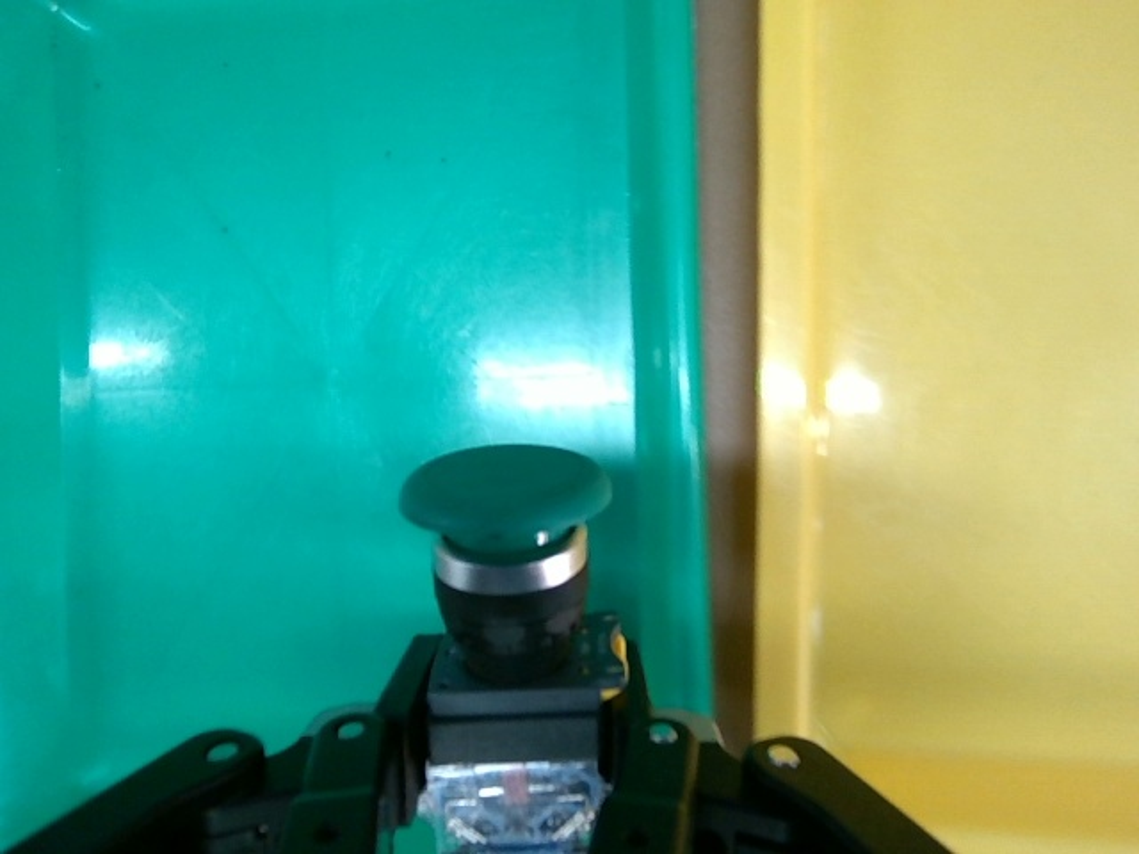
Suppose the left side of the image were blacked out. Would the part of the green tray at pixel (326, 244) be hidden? yes
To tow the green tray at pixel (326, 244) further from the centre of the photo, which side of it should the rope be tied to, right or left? left
